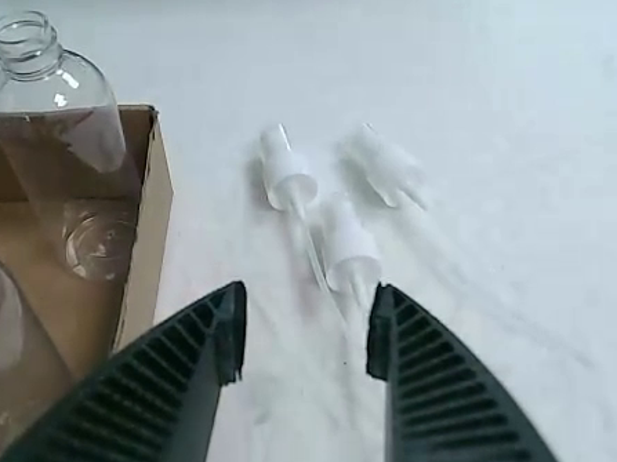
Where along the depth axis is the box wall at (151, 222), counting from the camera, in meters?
Depth: 0.24m.
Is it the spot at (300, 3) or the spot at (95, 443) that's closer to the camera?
The spot at (95, 443).
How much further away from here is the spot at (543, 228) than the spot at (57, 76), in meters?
0.09m farther.
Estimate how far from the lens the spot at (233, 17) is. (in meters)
The camera is 0.42m from the spot at (233, 17).
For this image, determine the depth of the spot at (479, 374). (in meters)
Estimated at 0.11m.
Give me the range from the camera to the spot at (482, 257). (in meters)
Its depth is about 0.28m.
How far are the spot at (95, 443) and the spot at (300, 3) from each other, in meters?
It's about 0.38m.
